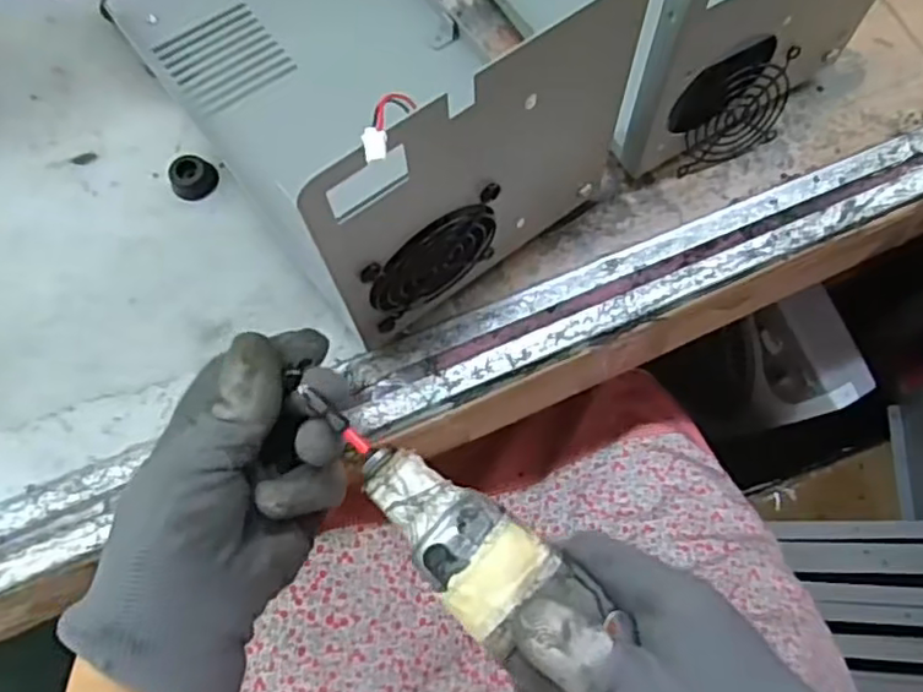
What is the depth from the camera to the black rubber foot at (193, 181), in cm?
41.3
